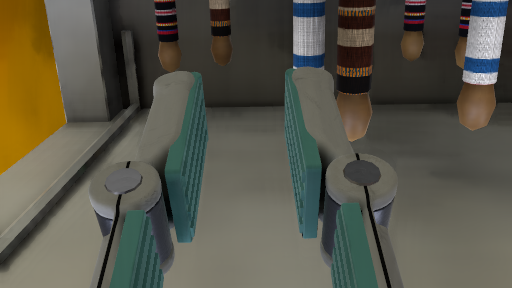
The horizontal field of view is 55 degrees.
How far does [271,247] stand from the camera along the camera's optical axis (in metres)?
0.24

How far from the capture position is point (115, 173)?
0.10m

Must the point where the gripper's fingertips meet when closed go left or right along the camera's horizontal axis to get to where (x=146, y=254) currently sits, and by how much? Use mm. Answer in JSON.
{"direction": "left", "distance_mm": 18}

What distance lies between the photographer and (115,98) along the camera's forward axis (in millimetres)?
446

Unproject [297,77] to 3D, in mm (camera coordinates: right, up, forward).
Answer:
(11, 18, 134)

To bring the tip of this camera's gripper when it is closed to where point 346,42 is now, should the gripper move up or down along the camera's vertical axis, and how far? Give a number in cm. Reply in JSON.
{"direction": "up", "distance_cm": 3.0}

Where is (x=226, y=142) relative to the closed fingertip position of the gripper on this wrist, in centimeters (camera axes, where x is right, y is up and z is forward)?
(-2.0, -0.2, 23.7)

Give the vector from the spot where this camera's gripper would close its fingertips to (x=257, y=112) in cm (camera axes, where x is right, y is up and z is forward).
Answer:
(0.4, 2.6, 30.6)

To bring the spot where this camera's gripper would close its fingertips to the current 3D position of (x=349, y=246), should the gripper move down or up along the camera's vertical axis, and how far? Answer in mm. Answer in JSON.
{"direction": "down", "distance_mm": 21}

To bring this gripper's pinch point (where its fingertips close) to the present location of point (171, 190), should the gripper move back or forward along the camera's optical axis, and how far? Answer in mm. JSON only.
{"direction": "back", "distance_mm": 27}

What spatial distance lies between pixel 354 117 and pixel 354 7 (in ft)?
0.12

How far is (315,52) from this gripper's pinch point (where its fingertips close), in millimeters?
62

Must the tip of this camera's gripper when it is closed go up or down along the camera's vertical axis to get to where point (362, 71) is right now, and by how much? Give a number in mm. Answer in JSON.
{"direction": "up", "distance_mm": 21}

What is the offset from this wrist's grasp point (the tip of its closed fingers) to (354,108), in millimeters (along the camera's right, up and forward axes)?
(37, 9, 30)

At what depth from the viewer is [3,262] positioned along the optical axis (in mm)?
233

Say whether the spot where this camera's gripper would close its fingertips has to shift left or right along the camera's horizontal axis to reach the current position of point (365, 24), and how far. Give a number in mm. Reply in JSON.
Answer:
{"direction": "right", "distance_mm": 38}

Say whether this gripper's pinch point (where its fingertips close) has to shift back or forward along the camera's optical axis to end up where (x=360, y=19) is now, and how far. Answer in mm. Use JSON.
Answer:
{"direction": "forward", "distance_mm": 19}

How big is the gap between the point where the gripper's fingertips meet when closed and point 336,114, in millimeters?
28
